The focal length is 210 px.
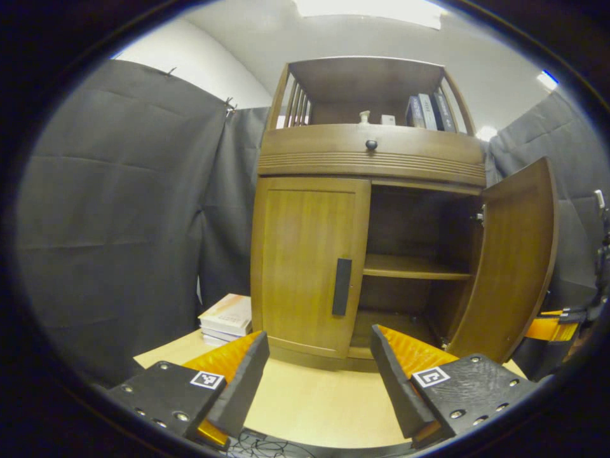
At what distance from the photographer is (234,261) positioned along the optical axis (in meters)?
1.101

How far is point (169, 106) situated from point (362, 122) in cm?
112.1

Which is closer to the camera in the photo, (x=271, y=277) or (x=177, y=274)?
(x=271, y=277)

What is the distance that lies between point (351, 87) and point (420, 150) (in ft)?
1.697

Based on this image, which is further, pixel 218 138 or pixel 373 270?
pixel 218 138

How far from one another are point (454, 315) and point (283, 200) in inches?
23.48

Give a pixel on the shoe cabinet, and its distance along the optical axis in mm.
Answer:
(372, 159), 430 mm

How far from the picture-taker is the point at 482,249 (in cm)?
33.6

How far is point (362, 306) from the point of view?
789 millimetres

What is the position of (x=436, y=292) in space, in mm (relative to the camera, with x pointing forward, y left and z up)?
(609, -487, -267)

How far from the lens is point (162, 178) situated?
2.771ft

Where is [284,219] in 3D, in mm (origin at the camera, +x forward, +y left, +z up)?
(496, 49, 27)

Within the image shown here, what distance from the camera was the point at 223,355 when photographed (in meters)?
0.096

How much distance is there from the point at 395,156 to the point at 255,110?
1181 millimetres

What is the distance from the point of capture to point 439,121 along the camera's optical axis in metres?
0.475

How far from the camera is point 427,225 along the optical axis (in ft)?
2.356

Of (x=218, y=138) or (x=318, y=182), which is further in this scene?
(x=218, y=138)

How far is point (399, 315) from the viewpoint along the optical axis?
705 millimetres
